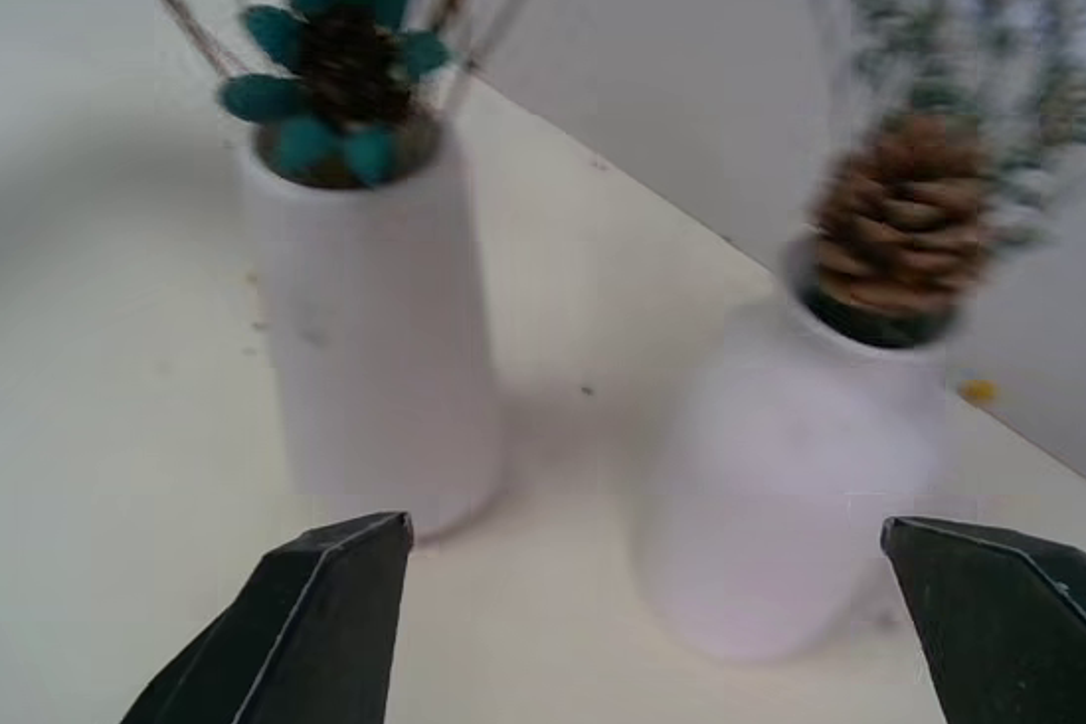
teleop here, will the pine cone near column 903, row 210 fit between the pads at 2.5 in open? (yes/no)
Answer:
yes
